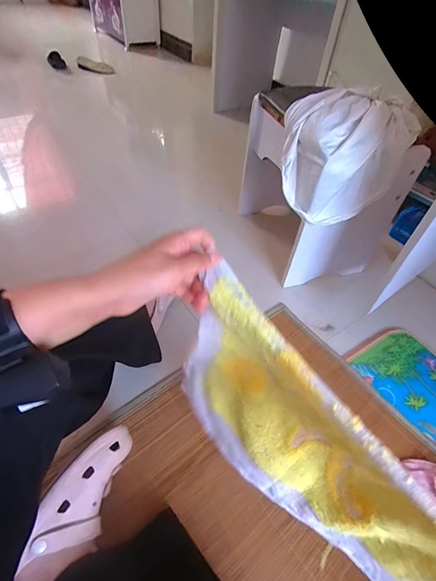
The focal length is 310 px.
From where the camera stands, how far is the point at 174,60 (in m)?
2.044

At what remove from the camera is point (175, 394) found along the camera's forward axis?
2.084 feet

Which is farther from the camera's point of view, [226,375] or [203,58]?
[203,58]

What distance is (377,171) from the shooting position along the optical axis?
24.51 inches

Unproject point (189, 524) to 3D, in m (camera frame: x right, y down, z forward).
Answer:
(-0.045, 0.372, 0.494)

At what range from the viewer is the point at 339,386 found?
0.673 m

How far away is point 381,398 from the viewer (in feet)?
2.143

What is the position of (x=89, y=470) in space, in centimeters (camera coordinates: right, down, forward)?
(-19.2, 26.7, 46.3)

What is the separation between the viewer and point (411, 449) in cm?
58.2

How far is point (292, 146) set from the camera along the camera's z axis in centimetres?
64.6

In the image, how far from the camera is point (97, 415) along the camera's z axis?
60.3 cm

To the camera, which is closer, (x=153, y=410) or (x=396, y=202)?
(x=153, y=410)

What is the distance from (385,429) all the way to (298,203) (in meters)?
0.494

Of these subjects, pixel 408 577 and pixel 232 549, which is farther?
pixel 232 549

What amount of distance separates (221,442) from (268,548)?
0.605 ft

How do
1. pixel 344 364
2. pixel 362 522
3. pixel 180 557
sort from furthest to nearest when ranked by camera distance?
pixel 344 364 → pixel 180 557 → pixel 362 522

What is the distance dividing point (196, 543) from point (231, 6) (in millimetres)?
1723

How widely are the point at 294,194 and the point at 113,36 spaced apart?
1.984 metres

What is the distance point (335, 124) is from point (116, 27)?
6.598 ft

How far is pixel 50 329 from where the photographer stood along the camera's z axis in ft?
0.837

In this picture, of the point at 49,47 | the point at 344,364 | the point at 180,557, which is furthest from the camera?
the point at 49,47

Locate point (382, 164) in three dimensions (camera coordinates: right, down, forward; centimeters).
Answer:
(32.4, -24.9, 61.4)

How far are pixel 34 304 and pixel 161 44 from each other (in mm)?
2522
